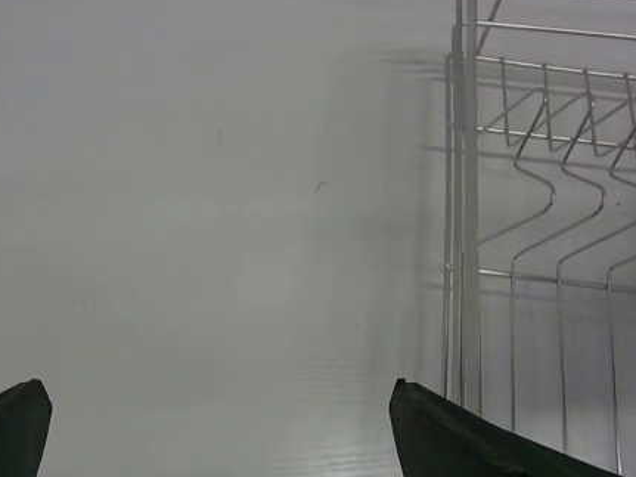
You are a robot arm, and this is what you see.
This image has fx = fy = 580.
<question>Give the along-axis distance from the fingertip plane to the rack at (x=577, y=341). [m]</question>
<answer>~0.147 m.</answer>
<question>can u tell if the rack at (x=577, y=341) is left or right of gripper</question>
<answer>Right.</answer>
